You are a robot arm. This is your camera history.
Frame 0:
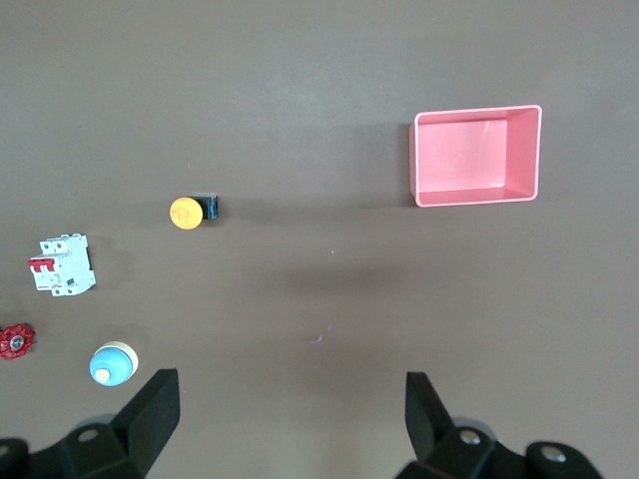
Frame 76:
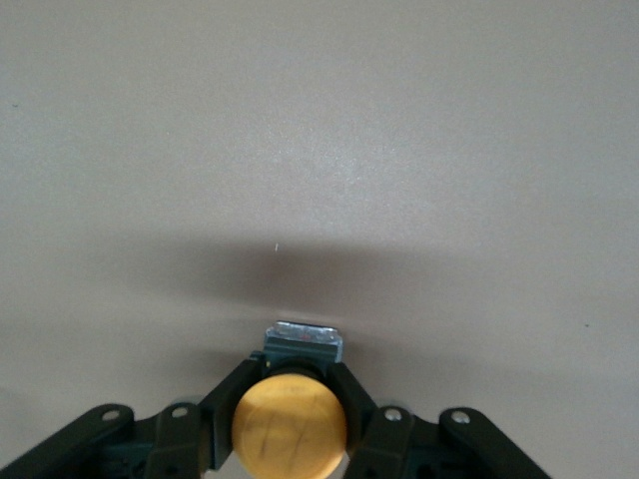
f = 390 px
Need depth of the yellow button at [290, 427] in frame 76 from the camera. around 125 mm
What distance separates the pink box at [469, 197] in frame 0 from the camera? around 492 mm
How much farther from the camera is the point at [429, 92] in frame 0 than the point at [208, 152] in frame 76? 297 mm
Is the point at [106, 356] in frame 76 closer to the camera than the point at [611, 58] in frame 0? yes
